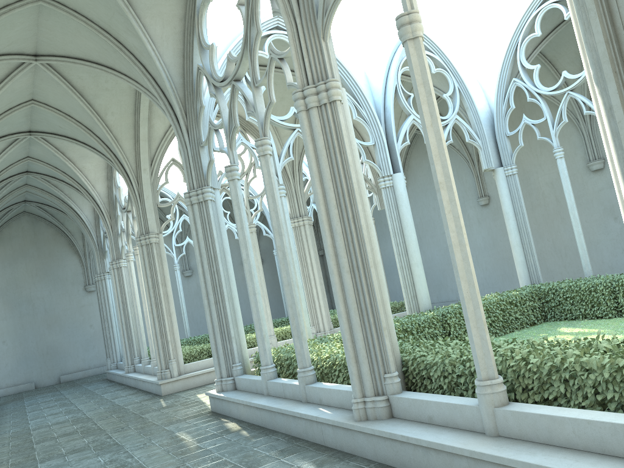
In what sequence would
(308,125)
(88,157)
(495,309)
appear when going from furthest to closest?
(88,157) > (495,309) > (308,125)

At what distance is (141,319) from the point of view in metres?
16.6

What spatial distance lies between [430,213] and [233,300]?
14.8 meters

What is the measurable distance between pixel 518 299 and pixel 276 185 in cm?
718

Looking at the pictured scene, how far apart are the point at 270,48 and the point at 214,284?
444cm

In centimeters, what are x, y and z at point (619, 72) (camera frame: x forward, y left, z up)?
(303, -172, 91)

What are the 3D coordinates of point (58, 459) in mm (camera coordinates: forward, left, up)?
(8397, 3934, -3508)

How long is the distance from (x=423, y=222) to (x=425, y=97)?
758 inches

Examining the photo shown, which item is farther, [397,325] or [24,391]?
[24,391]

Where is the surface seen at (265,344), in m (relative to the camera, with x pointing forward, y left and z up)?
(8.47, 0.73, -1.73)

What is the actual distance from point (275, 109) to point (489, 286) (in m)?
11.0

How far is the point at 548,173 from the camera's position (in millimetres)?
18059

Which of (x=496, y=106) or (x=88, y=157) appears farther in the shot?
(x=88, y=157)

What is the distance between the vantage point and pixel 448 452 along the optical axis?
4502mm

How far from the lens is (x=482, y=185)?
20.4m

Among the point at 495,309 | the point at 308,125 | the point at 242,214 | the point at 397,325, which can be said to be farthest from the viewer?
the point at 495,309

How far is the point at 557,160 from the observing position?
13.0 m

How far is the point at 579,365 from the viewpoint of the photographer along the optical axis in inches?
165

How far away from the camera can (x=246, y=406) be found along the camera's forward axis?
8.42 metres

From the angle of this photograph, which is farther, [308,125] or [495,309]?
[495,309]

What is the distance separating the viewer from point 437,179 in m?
4.68

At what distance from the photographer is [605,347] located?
4335mm

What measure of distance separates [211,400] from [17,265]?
58.8ft
